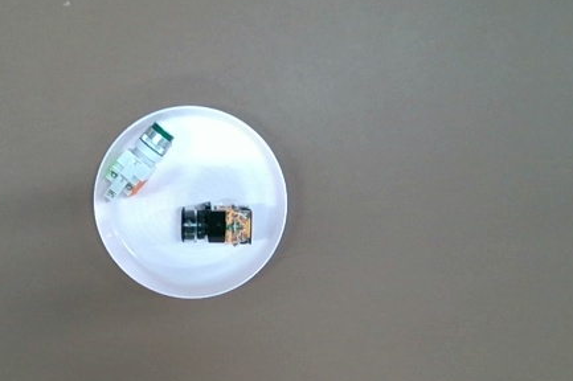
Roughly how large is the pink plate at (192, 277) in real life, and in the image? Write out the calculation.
True size ~ 18.5 cm
Opposite edges: (93, 202), (287, 202)
Size in the image = 287 - 93 = 194 px
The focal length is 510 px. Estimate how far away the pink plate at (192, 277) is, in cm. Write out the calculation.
Distance from the camera = focal length * true size / size in the image = 510 * 18.5 / 194 = 48.6 cm
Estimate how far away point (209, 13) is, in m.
0.462
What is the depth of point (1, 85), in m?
0.482
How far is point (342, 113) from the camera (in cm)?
48.0
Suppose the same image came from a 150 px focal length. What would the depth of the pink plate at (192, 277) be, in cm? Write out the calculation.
Distance from the camera = focal length * true size / size in the image = 150 * 18.5 / 194 = 14.3 cm
